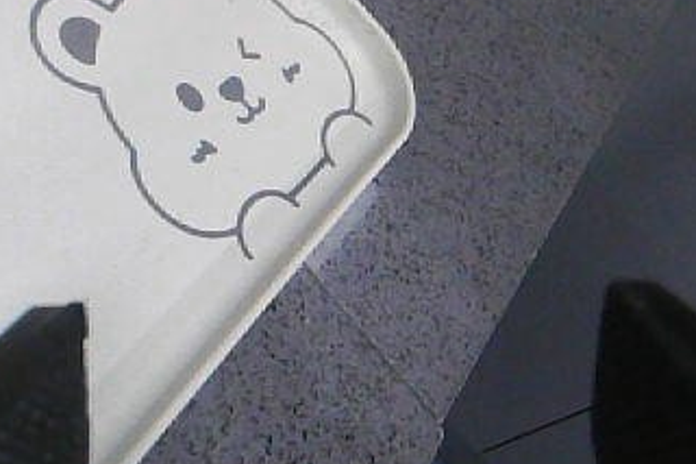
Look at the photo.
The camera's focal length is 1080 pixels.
* **fingertip approach distance the tray at (x=9, y=57):** 18.5 cm
* **required lateral move for the tray at (x=9, y=57):** left
